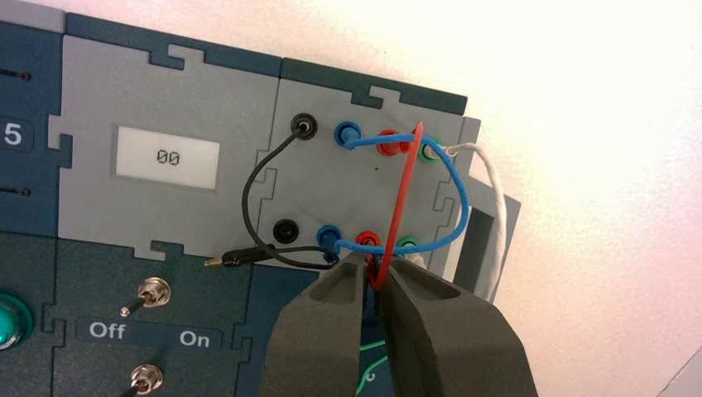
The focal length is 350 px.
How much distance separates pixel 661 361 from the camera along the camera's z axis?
0.355m

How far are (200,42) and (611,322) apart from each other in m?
0.417

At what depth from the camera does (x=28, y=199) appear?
174 millimetres

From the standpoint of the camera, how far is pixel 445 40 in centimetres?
26.6

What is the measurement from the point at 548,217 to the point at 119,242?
0.321 meters

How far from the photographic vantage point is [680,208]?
1.049 ft

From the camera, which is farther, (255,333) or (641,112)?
(641,112)

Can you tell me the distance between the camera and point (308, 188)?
0.619ft

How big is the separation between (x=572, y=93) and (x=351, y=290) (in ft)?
0.941

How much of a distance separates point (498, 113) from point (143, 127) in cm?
25.1

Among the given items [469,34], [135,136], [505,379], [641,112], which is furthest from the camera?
[641,112]

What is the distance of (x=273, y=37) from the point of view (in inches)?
9.91

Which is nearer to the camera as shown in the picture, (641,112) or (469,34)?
(469,34)

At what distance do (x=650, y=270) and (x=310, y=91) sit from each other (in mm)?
363

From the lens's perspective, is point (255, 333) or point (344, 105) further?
point (255, 333)

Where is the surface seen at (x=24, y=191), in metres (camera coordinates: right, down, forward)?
(-0.159, -0.004, 0.173)

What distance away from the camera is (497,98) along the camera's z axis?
0.279m

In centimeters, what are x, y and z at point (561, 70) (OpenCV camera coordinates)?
(17.4, -10.5, 28.0)

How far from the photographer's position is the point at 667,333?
0.348m

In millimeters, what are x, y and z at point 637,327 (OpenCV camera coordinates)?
(286, 125, 343)

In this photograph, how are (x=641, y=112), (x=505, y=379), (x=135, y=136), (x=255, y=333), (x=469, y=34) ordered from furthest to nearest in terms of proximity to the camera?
(x=641, y=112)
(x=469, y=34)
(x=255, y=333)
(x=135, y=136)
(x=505, y=379)

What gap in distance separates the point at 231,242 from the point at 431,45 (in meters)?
0.204

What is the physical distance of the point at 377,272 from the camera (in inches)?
4.91
